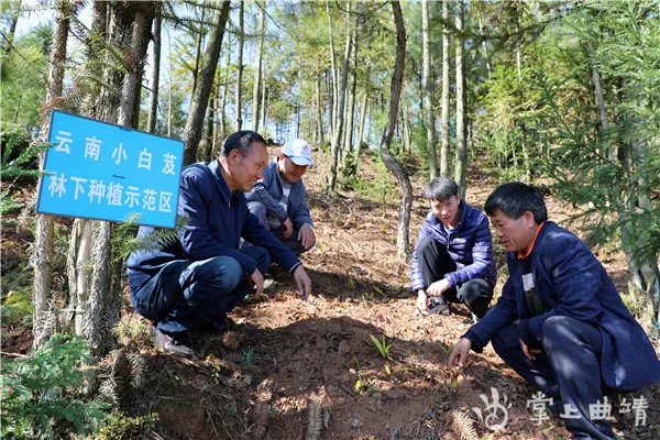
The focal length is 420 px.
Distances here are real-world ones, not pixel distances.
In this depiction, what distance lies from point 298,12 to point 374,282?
316 cm

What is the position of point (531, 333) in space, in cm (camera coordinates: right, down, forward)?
(124, 70, 259)

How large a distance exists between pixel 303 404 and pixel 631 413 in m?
2.11

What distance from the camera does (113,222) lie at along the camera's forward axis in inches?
82.1

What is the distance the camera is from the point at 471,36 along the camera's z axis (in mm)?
4090

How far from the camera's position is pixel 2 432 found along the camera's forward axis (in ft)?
4.93

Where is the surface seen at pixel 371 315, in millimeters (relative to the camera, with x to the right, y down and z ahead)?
(347, 799, 3549)

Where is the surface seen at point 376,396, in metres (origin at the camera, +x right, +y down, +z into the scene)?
(0.28, 1.06, 2.54)

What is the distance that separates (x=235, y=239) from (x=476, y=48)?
3.30 meters

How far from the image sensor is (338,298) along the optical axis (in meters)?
3.84

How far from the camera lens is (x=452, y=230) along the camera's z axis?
3.57 m

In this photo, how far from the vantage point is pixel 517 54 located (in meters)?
12.2

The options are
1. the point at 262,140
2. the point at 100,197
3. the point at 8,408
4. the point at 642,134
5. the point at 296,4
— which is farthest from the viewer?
the point at 296,4

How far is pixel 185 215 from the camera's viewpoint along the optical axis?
2338mm

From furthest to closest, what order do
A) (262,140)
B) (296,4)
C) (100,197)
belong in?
(296,4) > (262,140) > (100,197)

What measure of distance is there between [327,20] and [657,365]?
12073 millimetres

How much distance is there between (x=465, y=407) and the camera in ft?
8.15

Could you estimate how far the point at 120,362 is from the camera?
2.06 meters

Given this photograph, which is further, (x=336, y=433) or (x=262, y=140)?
(x=262, y=140)

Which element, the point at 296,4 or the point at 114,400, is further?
the point at 296,4

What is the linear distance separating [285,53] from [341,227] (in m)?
10.0

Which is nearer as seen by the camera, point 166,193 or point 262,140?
point 166,193

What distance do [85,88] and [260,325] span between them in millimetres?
1926
